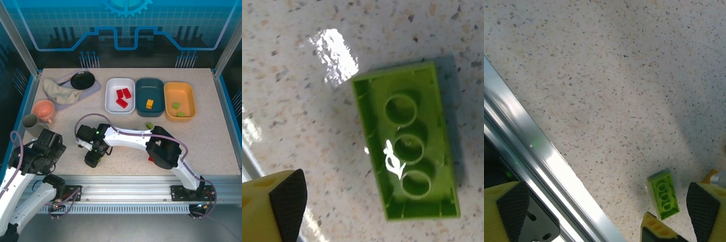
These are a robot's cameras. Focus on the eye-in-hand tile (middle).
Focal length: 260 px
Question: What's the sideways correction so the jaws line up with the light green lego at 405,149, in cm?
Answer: 0.2 cm right.

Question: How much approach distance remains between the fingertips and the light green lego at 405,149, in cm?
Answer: ~1.5 cm.

